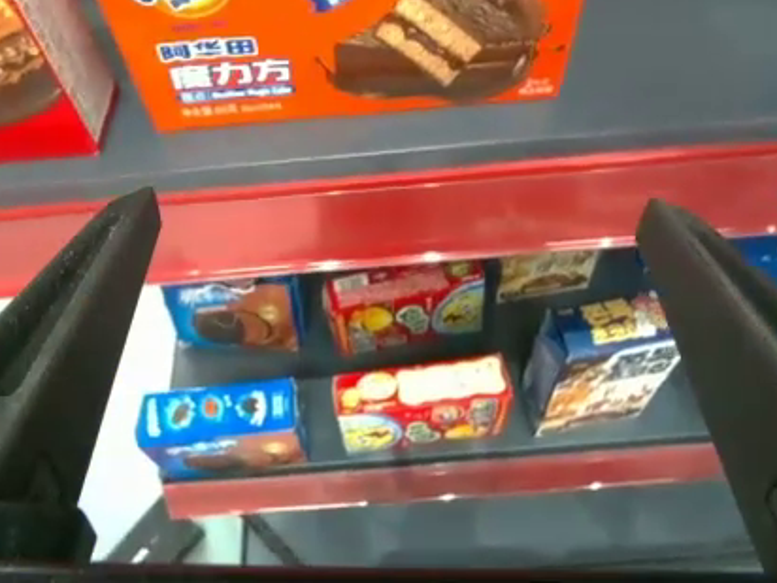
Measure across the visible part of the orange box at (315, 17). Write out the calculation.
Actual size ≈ 17.1 cm
Edge pixels: (106, 17), (576, 17)
Apparent size = 576 - 106 = 470 px
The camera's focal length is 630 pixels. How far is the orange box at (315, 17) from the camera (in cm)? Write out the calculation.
Distance from the camera = focal length × actual size / apparent size = 630 × 17.1 / 470 = 22.9 cm
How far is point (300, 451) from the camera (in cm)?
56.7
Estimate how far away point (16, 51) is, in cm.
22.1
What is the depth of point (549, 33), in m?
0.237
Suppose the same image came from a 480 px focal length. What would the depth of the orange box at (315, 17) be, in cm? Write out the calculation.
Distance from the camera = focal length × actual size / apparent size = 480 × 17.1 / 470 = 17.5 cm
